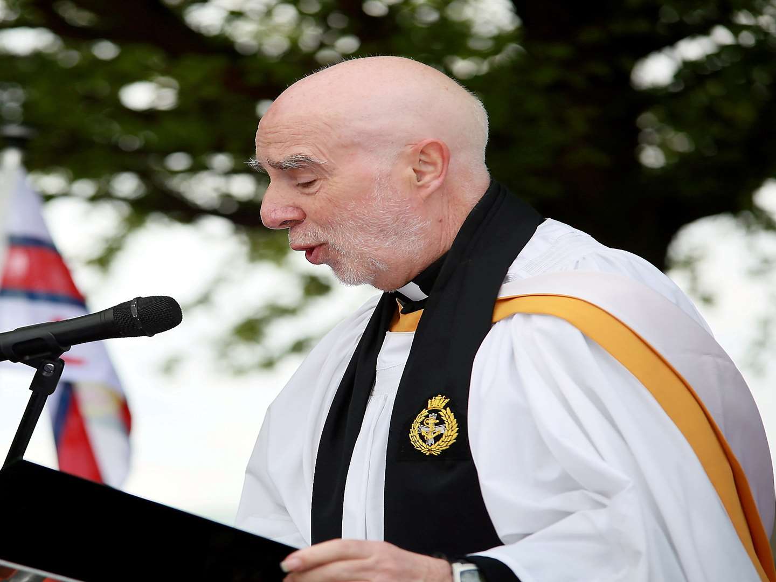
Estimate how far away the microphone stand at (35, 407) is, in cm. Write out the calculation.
Edges: (64, 350), (4, 467)
Physical size: about 24.9 cm
Size in the image = sqrt((64 - 4)^2 + (467 - 350)^2) = 131 px
Focal length: about 1110 px
Distance = focal length * physical size / size in the image = 1110 * 24.9 / 131 = 211.0 cm
